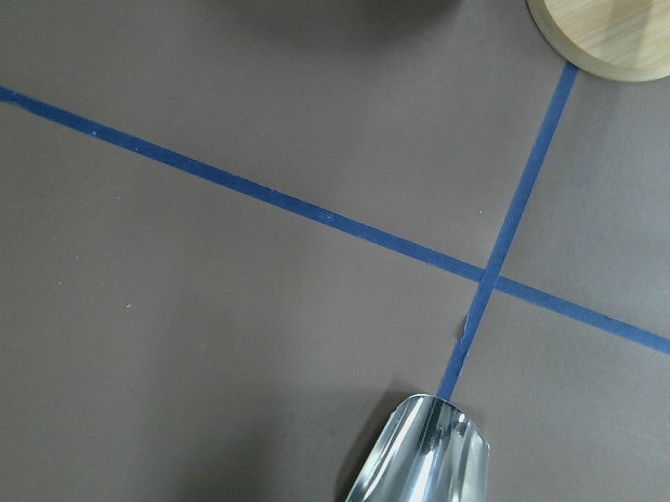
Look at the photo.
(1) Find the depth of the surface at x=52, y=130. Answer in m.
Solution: Roughly 0.340 m.
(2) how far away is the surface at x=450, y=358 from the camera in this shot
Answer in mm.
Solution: Roughly 345 mm.
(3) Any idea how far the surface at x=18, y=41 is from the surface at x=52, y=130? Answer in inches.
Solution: Roughly 2.5 in.
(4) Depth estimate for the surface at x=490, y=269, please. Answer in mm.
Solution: Roughly 344 mm.
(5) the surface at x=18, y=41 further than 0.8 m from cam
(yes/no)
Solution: No.
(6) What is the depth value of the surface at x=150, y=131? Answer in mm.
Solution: Roughly 340 mm.
